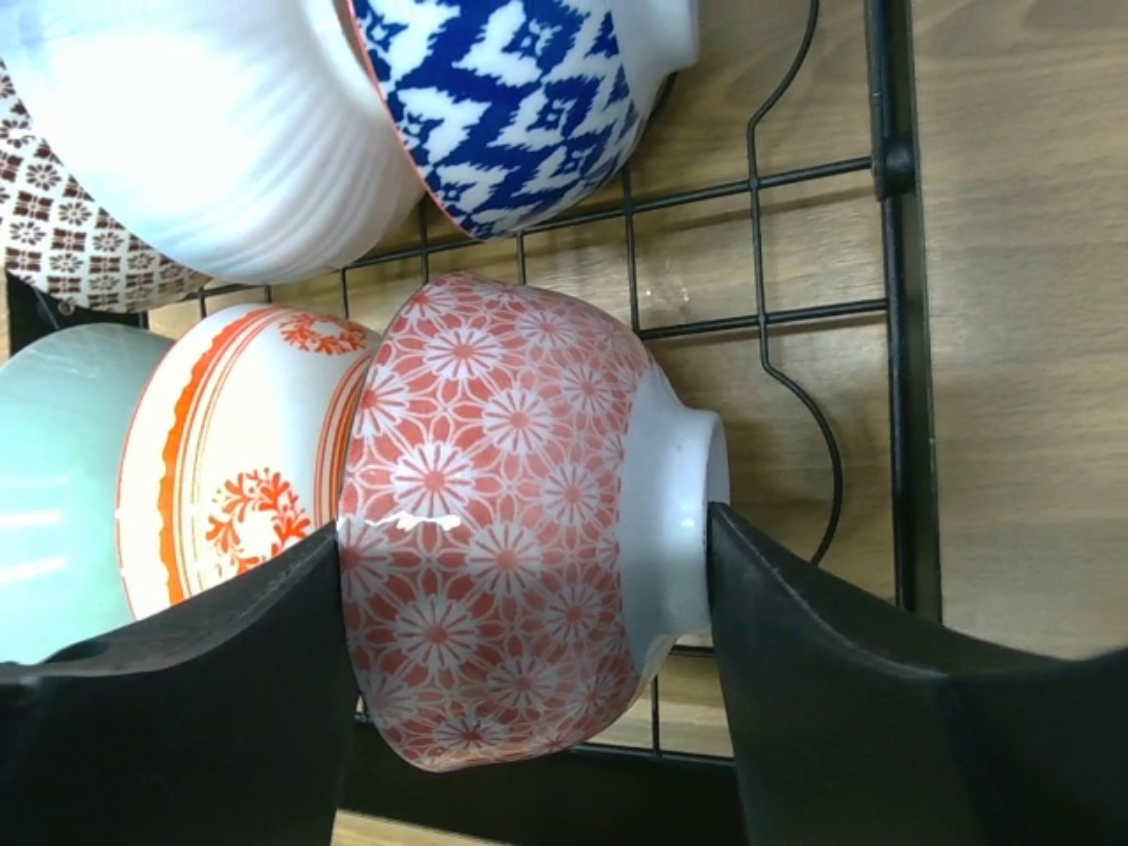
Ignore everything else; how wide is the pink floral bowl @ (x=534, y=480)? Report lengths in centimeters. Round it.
7 cm
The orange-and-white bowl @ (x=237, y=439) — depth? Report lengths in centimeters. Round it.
15 cm
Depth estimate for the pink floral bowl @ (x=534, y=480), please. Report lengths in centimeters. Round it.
12 cm
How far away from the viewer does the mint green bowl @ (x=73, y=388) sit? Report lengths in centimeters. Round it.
18 cm
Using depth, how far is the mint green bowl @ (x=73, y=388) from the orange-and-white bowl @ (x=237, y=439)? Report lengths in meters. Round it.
0.07 m
